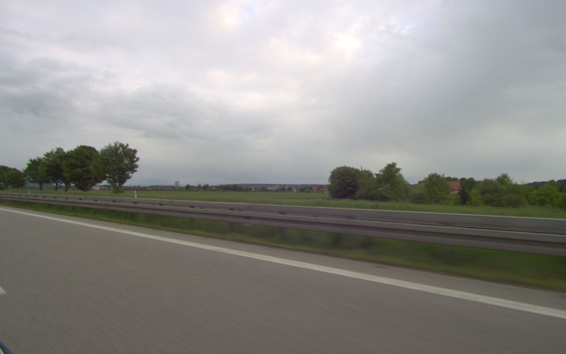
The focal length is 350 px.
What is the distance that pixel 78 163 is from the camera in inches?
2900

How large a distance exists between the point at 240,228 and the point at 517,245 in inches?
287

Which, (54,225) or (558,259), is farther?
(54,225)

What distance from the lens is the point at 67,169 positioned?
74539 millimetres

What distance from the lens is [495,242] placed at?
563 centimetres

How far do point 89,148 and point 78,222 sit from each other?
2949 inches

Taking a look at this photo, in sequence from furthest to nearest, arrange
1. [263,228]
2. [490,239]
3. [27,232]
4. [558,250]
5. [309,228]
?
[27,232] > [263,228] > [309,228] > [490,239] > [558,250]

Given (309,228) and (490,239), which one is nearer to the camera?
(490,239)

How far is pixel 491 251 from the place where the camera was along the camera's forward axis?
6.38 m

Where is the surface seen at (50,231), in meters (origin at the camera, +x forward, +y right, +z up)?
(11.20, -7.41, -1.70)

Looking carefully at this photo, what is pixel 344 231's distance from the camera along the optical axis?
7.41m

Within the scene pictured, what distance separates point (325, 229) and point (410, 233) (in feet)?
5.89

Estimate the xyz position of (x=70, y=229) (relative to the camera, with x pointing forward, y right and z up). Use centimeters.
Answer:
(1191, -719, -172)

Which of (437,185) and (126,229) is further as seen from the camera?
(437,185)

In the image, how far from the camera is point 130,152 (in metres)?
66.6

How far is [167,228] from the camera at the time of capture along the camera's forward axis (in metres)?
11.3

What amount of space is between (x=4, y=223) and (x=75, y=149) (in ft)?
247

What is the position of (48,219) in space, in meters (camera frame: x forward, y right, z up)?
(15.56, -10.37, -1.81)

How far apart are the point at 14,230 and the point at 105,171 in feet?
186

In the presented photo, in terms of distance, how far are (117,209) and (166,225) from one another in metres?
3.87

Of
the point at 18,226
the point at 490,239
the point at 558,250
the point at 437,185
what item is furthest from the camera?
the point at 437,185

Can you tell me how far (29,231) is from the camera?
11.4 meters

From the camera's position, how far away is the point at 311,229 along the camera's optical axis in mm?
7973
